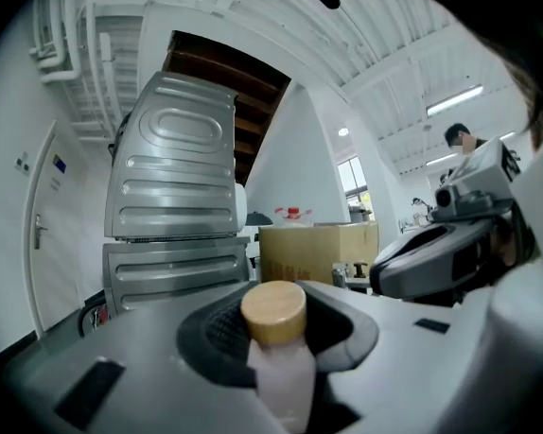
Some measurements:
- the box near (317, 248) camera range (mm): 542
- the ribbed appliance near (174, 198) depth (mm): 432
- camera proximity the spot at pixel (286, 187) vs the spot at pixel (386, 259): spot at pixel (386, 259)
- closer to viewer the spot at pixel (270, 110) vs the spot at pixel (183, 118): spot at pixel (183, 118)
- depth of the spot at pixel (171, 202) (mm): 424
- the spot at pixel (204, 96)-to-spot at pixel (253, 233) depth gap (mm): 684
